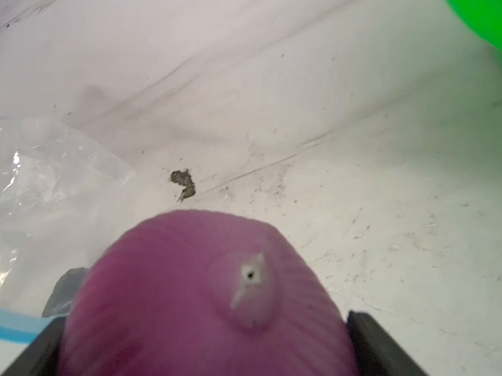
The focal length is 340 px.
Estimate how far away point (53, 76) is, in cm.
45.8
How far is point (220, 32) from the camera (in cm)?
33.2
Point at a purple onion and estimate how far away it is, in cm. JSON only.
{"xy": [208, 356], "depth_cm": 6.6}
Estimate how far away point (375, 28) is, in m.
0.257
